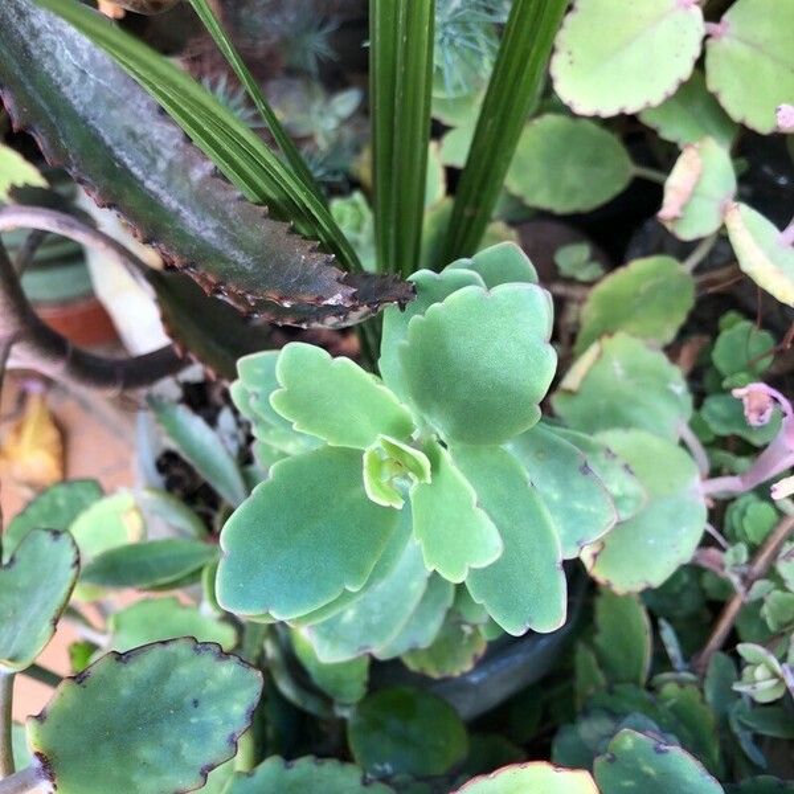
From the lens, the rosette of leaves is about 35 cm away.
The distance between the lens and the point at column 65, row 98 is 35 cm.
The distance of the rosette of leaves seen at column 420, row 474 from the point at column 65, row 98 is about 13 cm.
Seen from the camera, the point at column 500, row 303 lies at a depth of 34 cm.
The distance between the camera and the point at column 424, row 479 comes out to 35 cm.
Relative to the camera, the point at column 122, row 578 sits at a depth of 45 cm.
